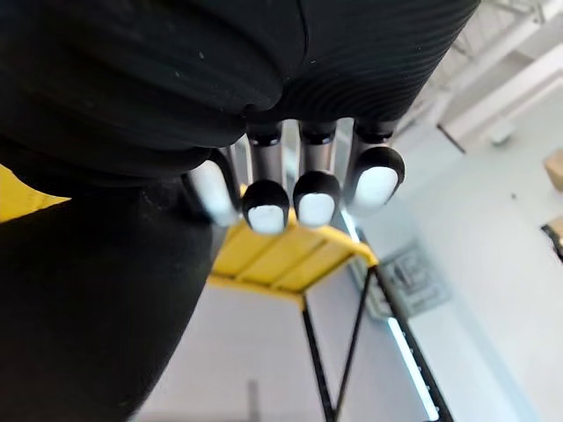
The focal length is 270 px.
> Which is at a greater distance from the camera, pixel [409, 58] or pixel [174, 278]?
pixel [174, 278]
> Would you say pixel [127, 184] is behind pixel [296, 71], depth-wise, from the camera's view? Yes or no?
yes
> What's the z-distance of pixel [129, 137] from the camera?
about 5.3 centimeters
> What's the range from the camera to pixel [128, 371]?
about 7.0 centimeters
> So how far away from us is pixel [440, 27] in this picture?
about 6.3 centimeters
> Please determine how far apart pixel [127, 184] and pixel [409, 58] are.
about 9.2 centimeters
